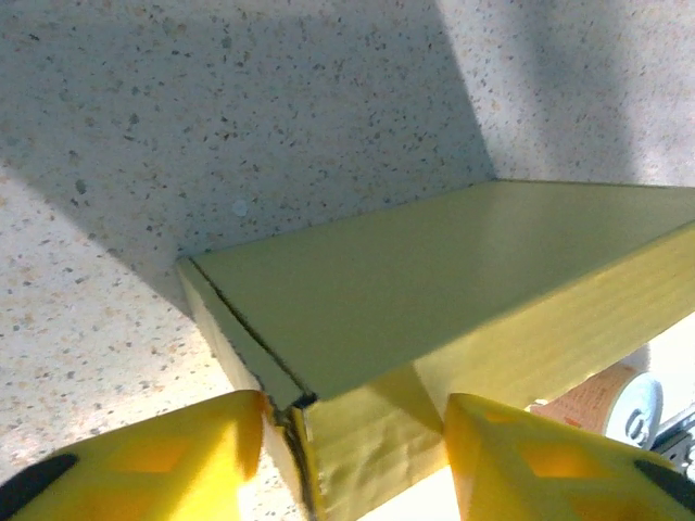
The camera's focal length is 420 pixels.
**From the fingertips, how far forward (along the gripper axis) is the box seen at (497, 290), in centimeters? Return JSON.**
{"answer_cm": 2.7}

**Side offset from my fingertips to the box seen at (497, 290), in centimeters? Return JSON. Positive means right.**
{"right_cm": 3.7}

